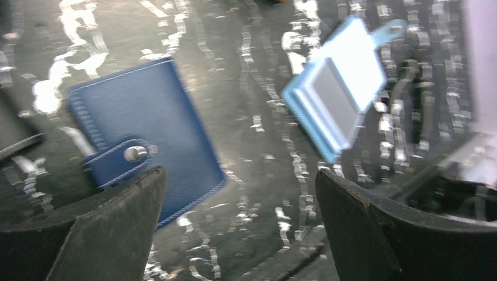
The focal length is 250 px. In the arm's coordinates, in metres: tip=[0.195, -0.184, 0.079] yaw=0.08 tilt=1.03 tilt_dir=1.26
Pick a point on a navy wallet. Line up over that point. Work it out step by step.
Navy wallet: at (132, 108)
Going straight down, the gripper lands at: (205, 168)
Offset right in the picture ~ -0.052 m
Offset up in the picture ~ 0.039 m
Picture right, in the arm's axes = (cos(yaw), sin(yaw)) = (cos(0.08), sin(0.08)) = (0.997, 0.080)
Picture up, in the arm's axes = (-sin(yaw), cos(yaw)) = (-0.080, 0.997)
Move = offset right * picture right + offset up * picture up = -0.052 * (0.997, 0.080) + 0.039 * (-0.080, 0.997) = (-0.055, 0.035) m
Goal = tip + move = (0.195, -0.184) + (-0.055, 0.035) = (0.140, -0.149) m
Length of the move = sqrt((-0.055)**2 + 0.035**2) = 0.065 m
Lined up to begin with (within 0.02 m)? 0.065 >= 0.02, so no
